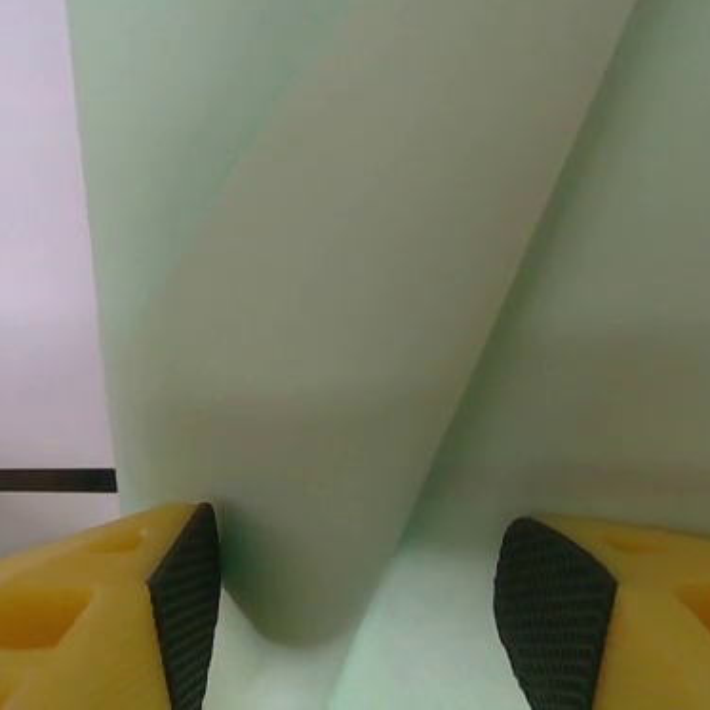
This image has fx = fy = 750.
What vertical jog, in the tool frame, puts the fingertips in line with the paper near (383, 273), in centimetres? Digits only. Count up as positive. 3.6
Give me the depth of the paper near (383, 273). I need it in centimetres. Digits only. 7.8
